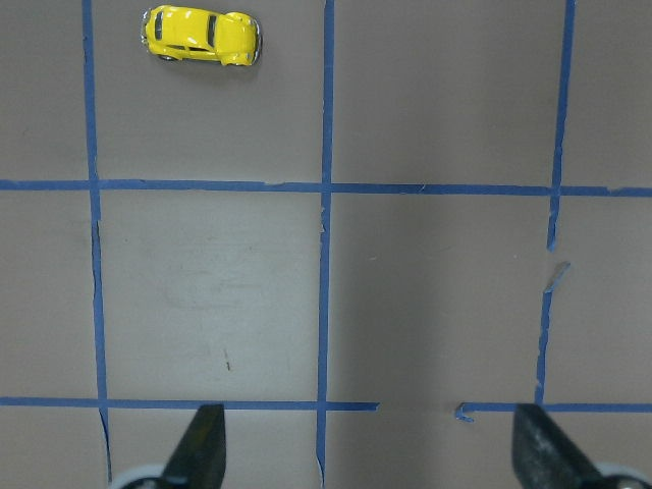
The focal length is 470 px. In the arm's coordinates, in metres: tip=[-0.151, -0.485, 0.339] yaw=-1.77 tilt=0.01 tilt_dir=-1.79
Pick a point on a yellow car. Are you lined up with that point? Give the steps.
Yellow car: pixel (175, 33)
Spot straight below the gripper: (337, 265)
Error right in the image ≈ -0.153 m
Error up in the image ≈ 0.229 m
Image right, in the arm's axes = (cos(yaw), sin(yaw)) = (cos(-1.77), sin(-1.77)) = (-0.198, -0.980)
Image up, in the arm's axes = (-sin(yaw), cos(yaw)) = (0.980, -0.198)
Move = error right × image right + error up × image up = -0.153 × (-0.198, -0.980) + 0.229 × (0.980, -0.198) = (0.255, 0.105) m
Target = tip + move = (-0.151, -0.485) + (0.255, 0.105) = (0.104, -0.380) m
Length of the move = √(0.255² + 0.105²) = 0.276 m
Lined up (within 0.02 m)? 0.276 ≥ 0.02, so no
